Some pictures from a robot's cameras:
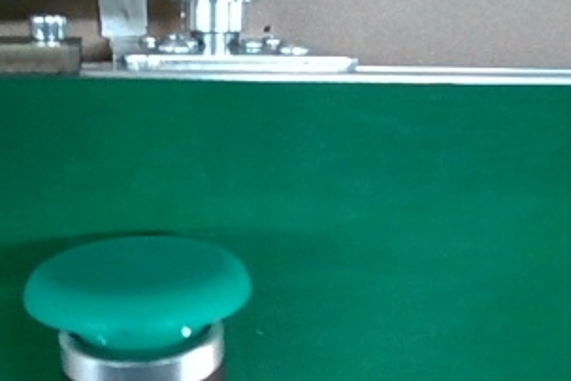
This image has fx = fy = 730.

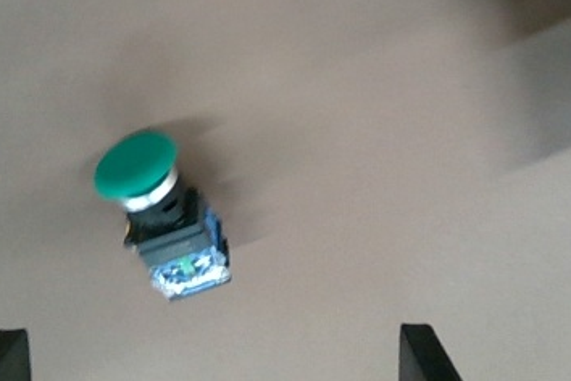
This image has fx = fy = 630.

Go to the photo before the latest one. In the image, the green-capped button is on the left.
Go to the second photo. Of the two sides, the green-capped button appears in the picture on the left.
